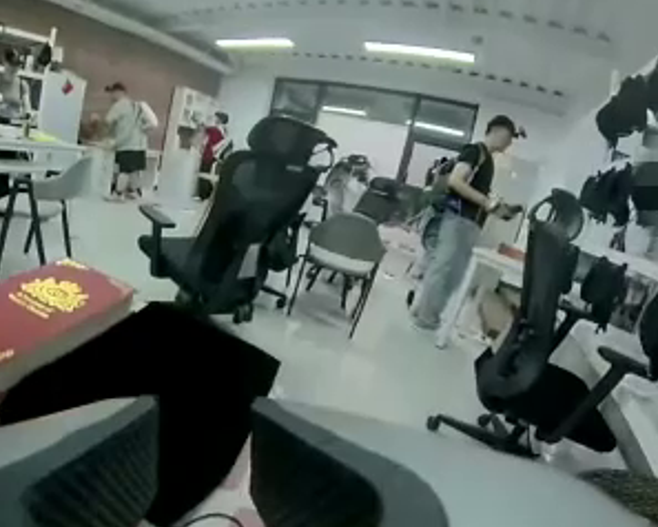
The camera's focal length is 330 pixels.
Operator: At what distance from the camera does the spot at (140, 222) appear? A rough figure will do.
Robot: It's roughly 316 cm from the lens.
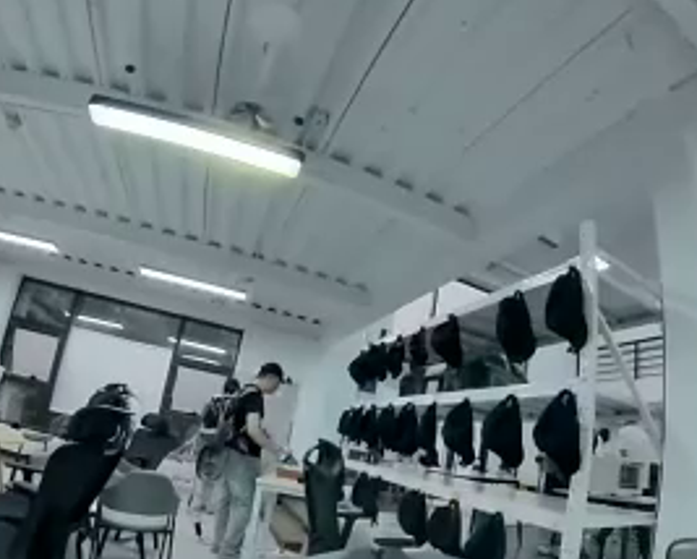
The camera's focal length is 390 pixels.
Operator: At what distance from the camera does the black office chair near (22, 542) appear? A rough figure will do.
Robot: It's roughly 93 cm from the lens.
